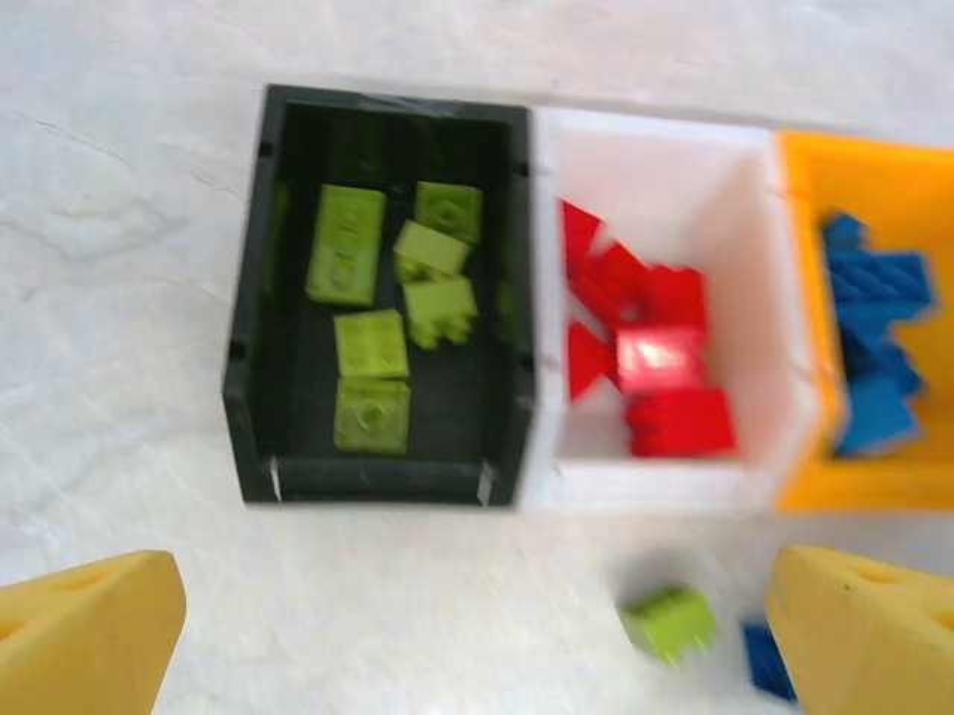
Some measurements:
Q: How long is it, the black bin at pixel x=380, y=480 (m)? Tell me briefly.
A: Roughly 0.181 meters at its longest.
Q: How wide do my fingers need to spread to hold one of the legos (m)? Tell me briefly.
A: 0.033 meters
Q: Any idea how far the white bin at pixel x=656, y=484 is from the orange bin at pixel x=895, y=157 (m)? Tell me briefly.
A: My estimate is 0.206 meters.
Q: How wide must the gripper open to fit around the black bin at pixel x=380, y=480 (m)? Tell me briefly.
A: 0.118 meters wide.
